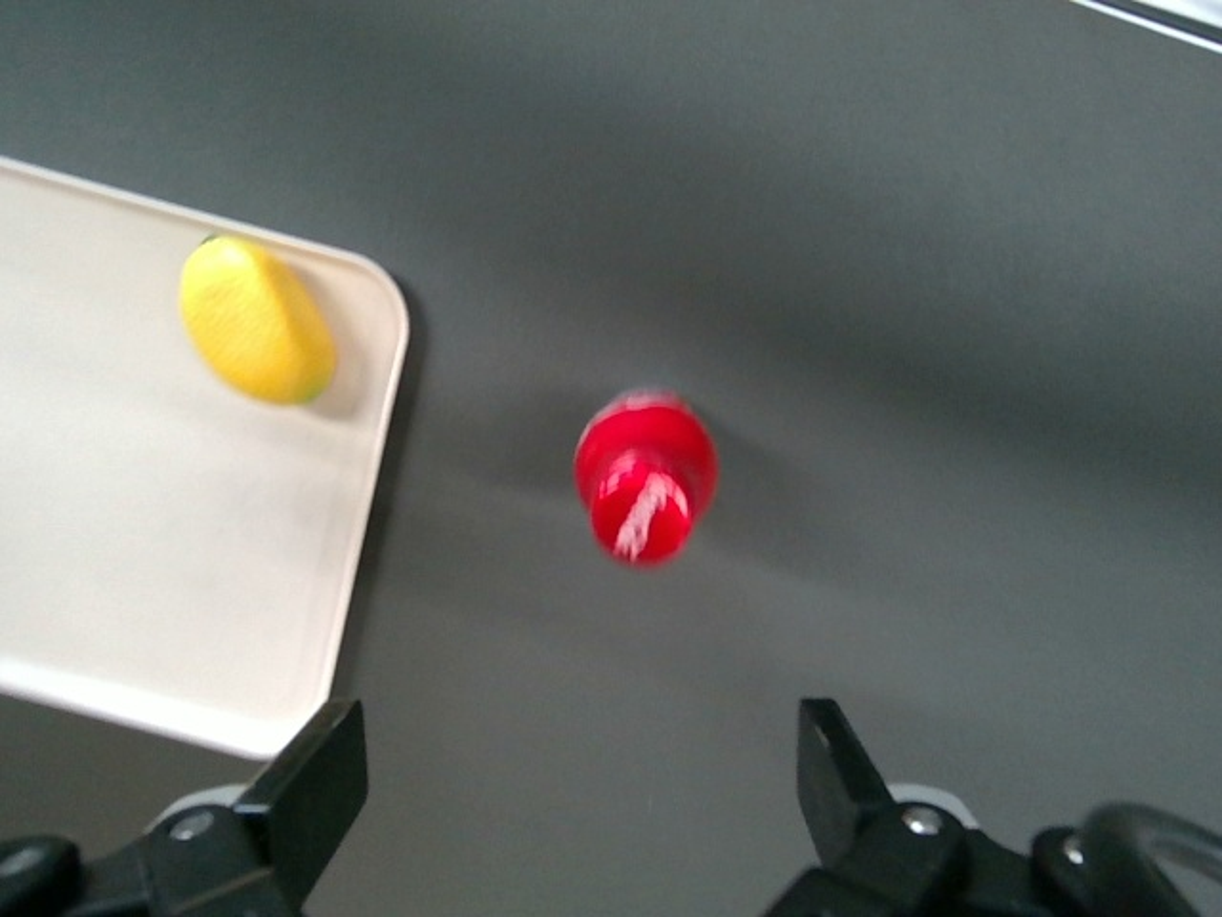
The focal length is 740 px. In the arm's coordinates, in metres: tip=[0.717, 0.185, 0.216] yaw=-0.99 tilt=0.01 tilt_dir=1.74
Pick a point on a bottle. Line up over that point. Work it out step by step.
Bottle: at (644, 476)
Spot straight below the gripper: (609, 510)
Error right in the picture ≈ 0.016 m
Error up in the picture ≈ 0.042 m
Picture right, in the arm's axes = (cos(yaw), sin(yaw)) = (cos(-0.99), sin(-0.99)) = (0.549, -0.836)
Picture up, in the arm's axes = (-sin(yaw), cos(yaw)) = (0.836, 0.549)
Move = error right × picture right + error up × picture up = 0.016 × (0.549, -0.836) + 0.042 × (0.836, 0.549) = (0.044, 0.010) m
Goal = tip + move = (0.717, 0.185) + (0.044, 0.010) = (0.761, 0.195) m
Length of the move = √(0.044² + 0.010²) = 0.045 m
Lined up already (within 0.02 m)? 0.045 ≥ 0.02, so no
